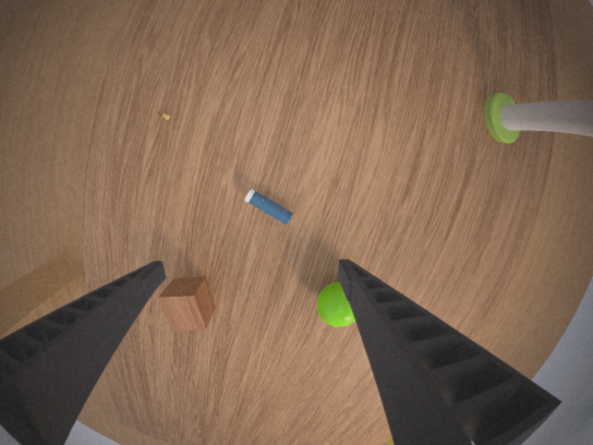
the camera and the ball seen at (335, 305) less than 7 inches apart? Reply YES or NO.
NO
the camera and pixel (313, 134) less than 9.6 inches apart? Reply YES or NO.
NO
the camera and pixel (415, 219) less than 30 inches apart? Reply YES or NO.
YES
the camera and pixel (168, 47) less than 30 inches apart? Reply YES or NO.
YES
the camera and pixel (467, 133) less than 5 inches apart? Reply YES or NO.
NO
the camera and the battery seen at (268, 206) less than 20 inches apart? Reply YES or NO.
YES
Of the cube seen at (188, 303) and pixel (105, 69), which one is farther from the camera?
pixel (105, 69)
